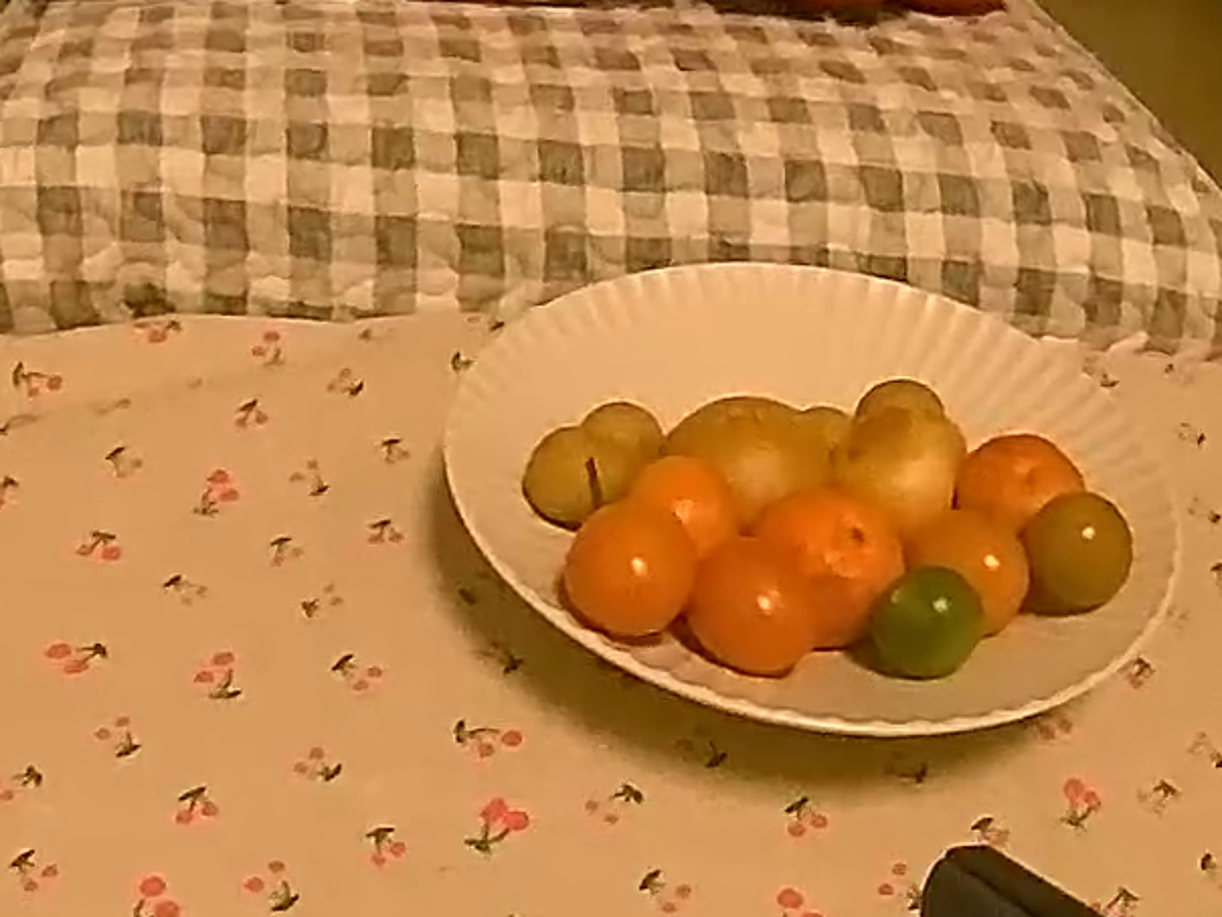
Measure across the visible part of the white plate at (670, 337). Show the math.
True size ~ 20.5 cm
Edges: (447, 424), (1177, 570)
Size in pixels = sqrt((1177 - 447)**2 + (570 - 424)**2) = 744 px
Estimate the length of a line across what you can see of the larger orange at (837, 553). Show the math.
True size ~ 3.4 cm
Edges: (802, 493), (870, 610)
Size in pixels = sqrt((870 - 802)**2 + (610 - 493)**2) = 135 px
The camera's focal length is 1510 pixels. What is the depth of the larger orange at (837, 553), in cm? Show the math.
Depth = focal length * true size / size in pixels = 1510 * 3.4 / 135 = 38.0 cm
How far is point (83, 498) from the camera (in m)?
0.451
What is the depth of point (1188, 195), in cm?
54.5
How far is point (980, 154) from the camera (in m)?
0.538
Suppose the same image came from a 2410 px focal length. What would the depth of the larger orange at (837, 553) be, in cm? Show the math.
Depth = focal length * true size / size in pixels = 2410 * 3.4 / 135 = 60.7 cm
